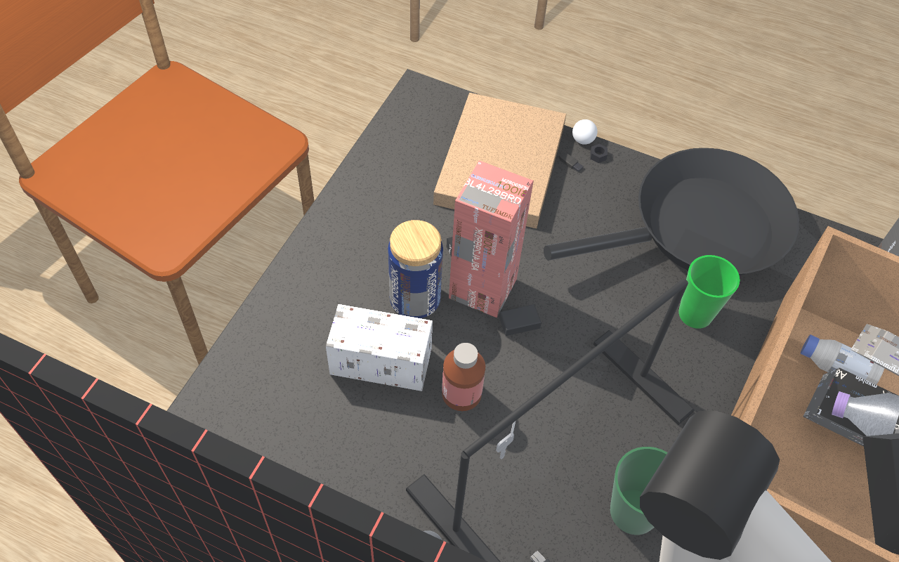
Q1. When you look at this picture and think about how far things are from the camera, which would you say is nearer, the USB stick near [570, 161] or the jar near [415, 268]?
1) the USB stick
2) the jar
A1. 2) the jar

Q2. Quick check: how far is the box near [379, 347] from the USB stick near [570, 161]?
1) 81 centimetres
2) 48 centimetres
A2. 2) 48 centimetres

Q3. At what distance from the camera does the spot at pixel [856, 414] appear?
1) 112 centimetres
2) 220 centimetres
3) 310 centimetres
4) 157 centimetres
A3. 1) 112 centimetres

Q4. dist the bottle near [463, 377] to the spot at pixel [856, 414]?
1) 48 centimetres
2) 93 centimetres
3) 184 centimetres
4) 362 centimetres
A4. 1) 48 centimetres

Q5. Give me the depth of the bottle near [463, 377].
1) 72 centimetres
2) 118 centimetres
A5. 2) 118 centimetres

